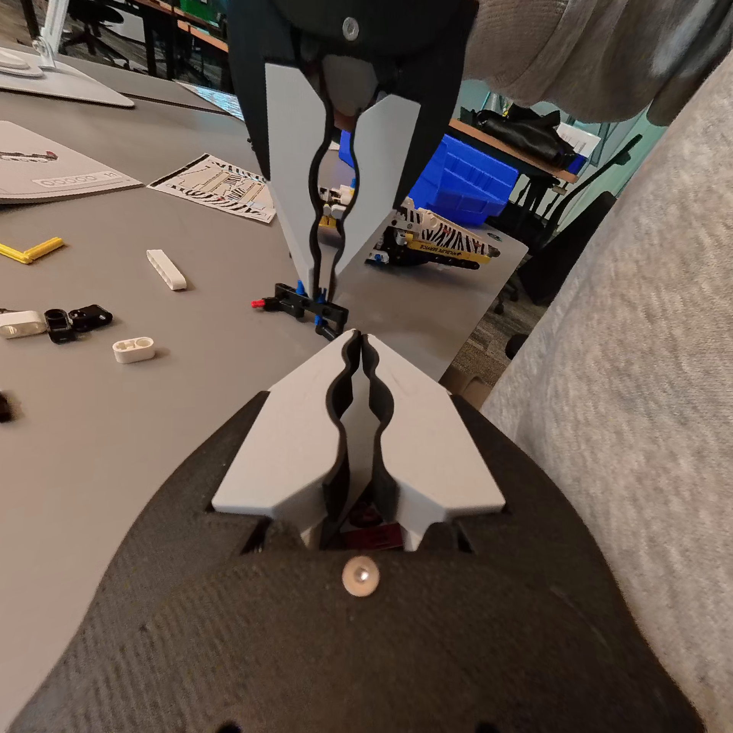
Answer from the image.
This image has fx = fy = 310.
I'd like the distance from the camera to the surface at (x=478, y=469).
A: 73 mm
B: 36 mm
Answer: A
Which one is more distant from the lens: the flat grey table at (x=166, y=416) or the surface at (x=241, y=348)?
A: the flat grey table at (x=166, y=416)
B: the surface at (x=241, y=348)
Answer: B
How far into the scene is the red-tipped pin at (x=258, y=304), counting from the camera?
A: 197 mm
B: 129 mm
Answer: A
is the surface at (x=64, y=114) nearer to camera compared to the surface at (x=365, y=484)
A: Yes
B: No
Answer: B
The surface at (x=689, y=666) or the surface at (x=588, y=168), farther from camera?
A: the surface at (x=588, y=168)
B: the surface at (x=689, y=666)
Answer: A
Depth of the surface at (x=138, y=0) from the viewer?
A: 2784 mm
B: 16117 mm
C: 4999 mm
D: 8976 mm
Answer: A
